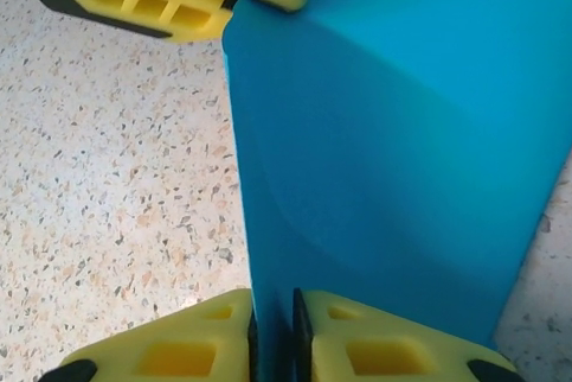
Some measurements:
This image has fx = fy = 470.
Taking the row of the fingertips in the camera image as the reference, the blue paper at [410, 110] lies above it.
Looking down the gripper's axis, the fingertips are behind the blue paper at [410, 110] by 4.8 centimeters.
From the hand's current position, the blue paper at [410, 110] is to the right.
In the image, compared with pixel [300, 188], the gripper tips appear lower.
